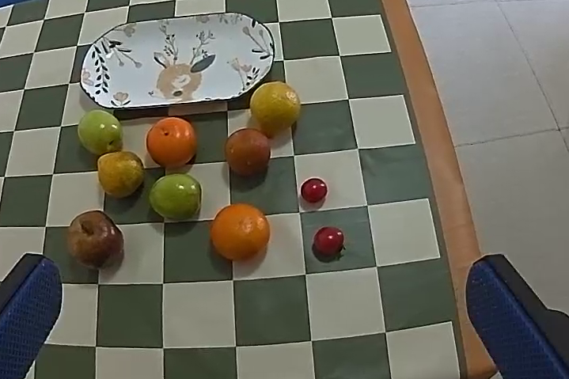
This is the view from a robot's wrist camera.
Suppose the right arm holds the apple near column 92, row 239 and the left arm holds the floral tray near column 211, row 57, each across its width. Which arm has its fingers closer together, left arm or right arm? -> right arm
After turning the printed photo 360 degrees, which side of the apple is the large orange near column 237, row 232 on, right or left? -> right
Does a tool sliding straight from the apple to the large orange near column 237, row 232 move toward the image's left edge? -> no
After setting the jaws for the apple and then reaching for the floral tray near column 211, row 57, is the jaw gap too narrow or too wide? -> too narrow
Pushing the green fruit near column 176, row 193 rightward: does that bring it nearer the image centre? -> yes
